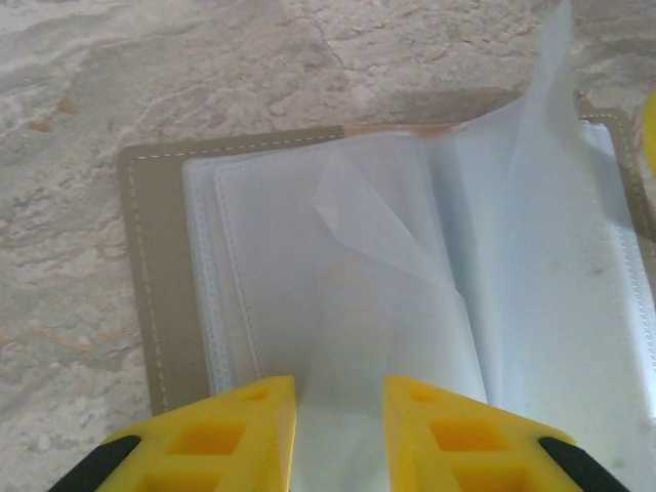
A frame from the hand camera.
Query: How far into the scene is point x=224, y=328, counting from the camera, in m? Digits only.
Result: 0.102
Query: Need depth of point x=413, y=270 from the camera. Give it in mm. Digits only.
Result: 110
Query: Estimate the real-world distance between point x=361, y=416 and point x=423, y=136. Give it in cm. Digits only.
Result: 8.1
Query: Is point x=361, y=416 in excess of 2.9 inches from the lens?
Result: Yes
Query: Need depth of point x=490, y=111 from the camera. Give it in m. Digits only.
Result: 0.129
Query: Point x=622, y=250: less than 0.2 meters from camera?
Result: Yes
